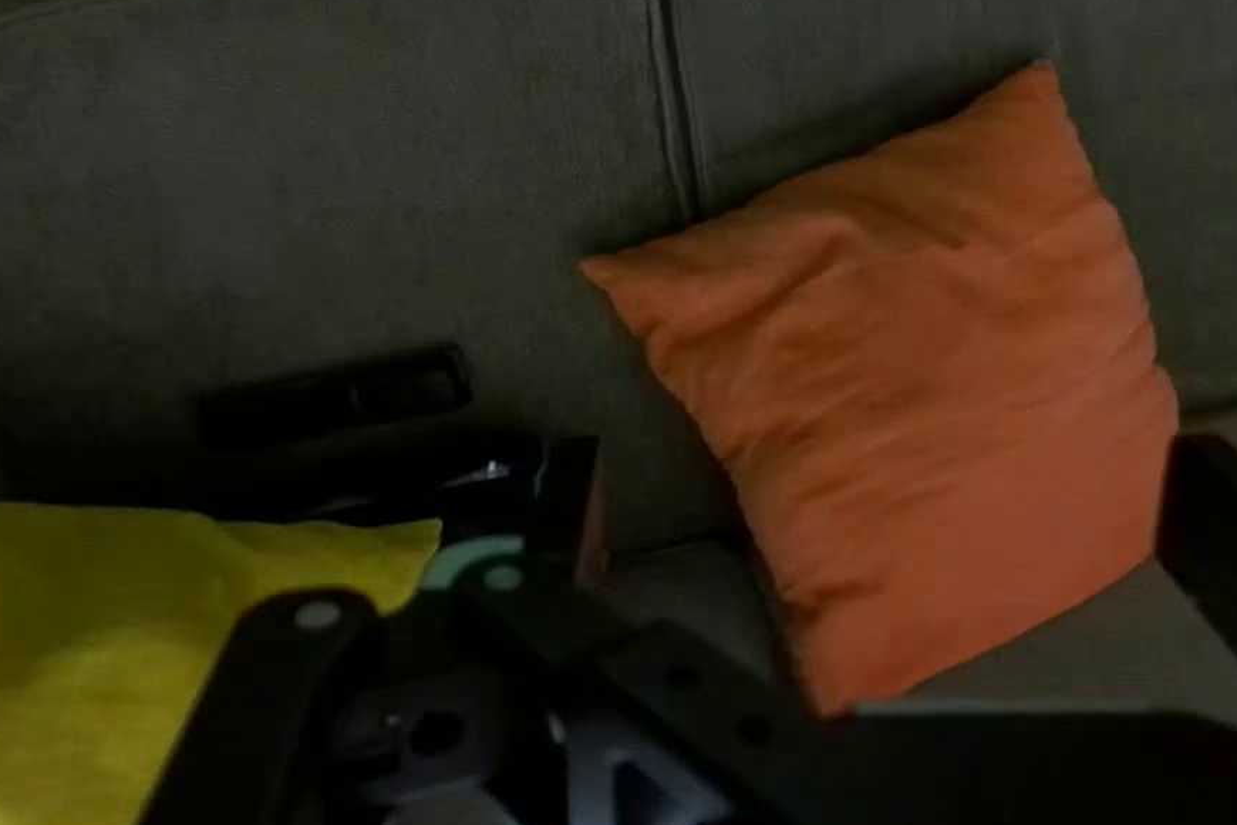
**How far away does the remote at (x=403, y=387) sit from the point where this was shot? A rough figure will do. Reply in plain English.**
From where the picture was taken, the remote at (x=403, y=387) is about 806 mm away.

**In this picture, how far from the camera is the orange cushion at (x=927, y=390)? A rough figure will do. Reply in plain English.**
Looking through the camera, the orange cushion at (x=927, y=390) is about 785 mm away.

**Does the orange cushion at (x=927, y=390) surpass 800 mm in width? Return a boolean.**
false

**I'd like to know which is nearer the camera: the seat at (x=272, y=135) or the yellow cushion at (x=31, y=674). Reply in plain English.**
Between the yellow cushion at (x=31, y=674) and the seat at (x=272, y=135), the nearer to the camera turns out to be the yellow cushion.

